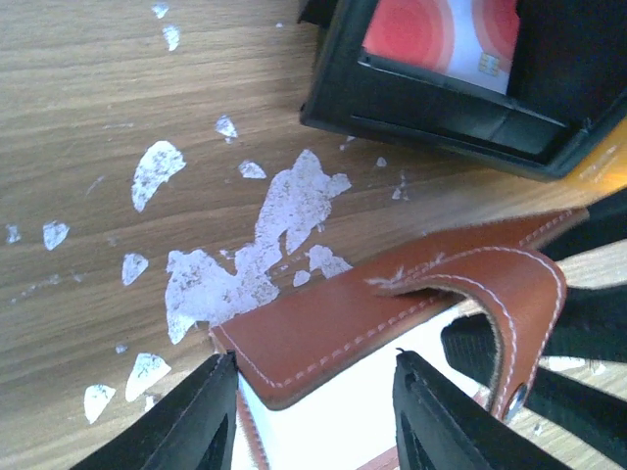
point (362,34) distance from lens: 11.2 cm
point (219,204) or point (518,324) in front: Point (518,324)
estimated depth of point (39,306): 12.7 cm
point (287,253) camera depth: 15.6 cm
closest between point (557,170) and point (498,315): Point (498,315)
